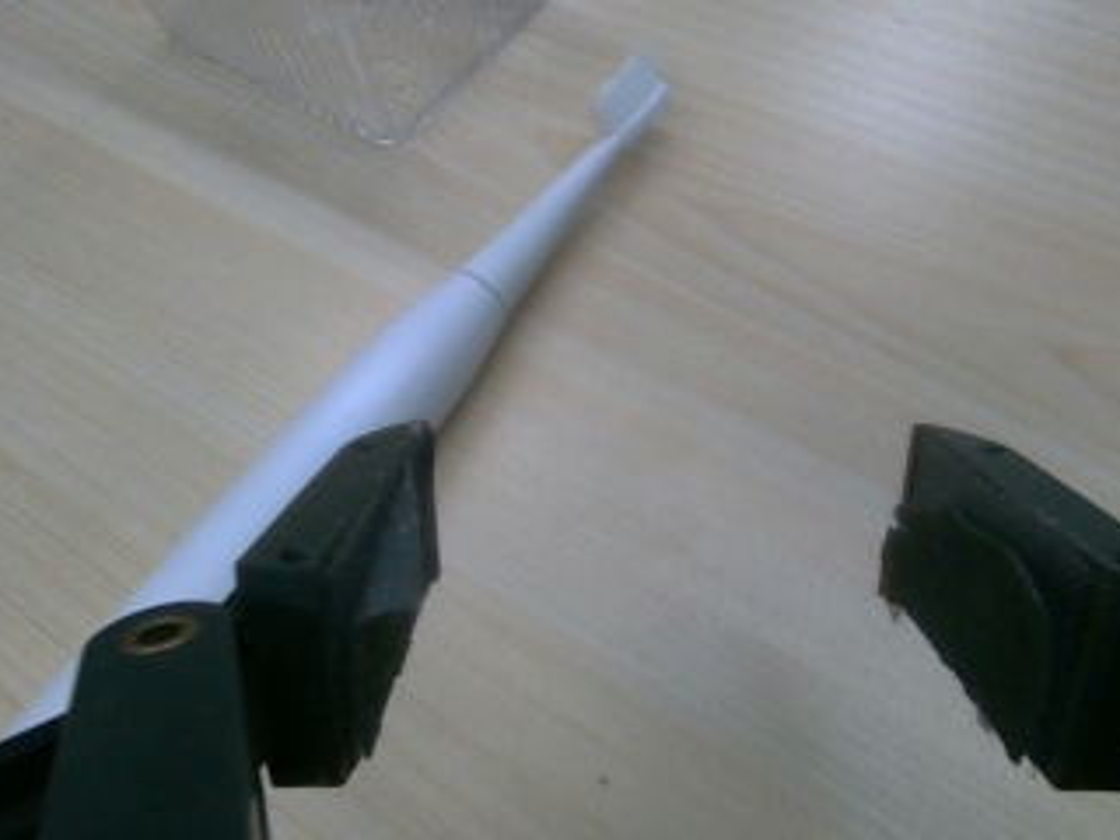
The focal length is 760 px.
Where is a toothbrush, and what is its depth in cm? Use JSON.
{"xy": [435, 344], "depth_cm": 16.6}
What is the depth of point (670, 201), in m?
0.203
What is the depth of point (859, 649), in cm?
15.3
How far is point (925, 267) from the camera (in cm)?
19.1
